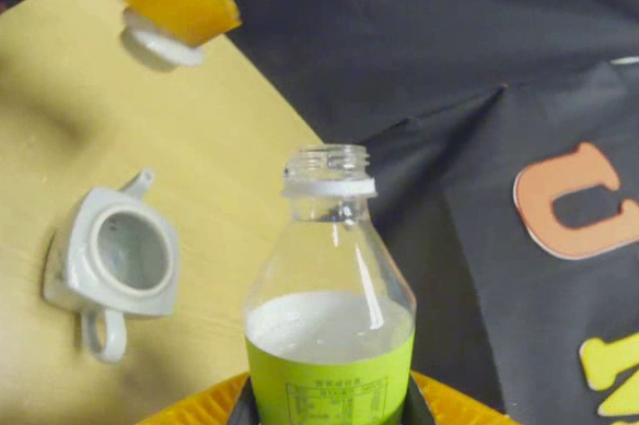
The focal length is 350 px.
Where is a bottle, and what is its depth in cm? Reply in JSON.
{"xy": [332, 307], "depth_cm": 9.7}
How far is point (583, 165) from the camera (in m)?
0.746
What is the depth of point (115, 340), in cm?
12.2
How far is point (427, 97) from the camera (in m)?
1.017
